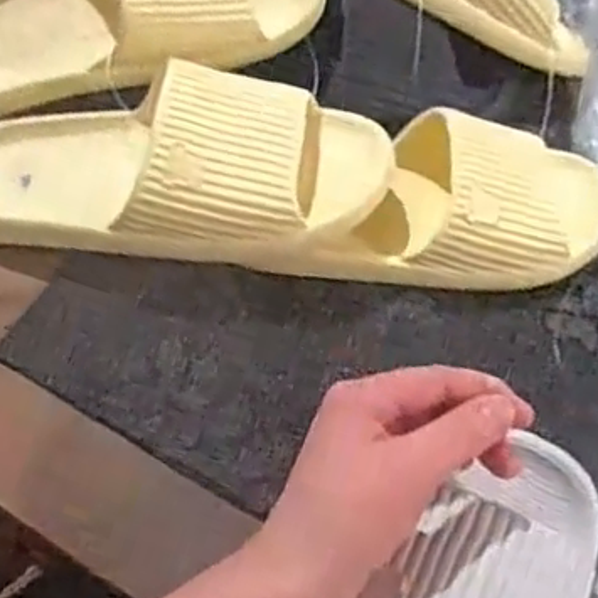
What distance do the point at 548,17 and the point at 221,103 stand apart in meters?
0.24

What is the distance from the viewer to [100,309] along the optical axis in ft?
1.76

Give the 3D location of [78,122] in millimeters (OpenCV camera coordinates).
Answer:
(-133, -106, 563)

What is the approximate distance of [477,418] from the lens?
430 millimetres

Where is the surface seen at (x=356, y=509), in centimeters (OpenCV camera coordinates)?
(2.3, 8.7, 41.2)

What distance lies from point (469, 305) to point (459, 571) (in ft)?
0.58

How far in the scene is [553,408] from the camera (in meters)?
0.55

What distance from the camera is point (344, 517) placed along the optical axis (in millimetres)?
411

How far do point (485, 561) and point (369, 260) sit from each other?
0.17m

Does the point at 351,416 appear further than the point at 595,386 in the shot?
No

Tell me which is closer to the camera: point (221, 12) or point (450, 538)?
point (450, 538)

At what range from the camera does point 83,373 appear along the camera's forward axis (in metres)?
0.52

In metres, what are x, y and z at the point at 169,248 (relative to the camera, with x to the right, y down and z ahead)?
(-0.072, -0.028, 0.525)

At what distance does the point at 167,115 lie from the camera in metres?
0.51

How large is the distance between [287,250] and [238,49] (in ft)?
0.46

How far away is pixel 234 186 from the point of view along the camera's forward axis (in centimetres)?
51.9

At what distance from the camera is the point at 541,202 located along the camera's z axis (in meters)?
0.58

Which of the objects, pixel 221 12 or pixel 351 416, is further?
pixel 221 12

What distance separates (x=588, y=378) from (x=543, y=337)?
1.26 inches

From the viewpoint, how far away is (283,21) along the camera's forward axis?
1.946 ft

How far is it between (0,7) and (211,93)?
0.561ft
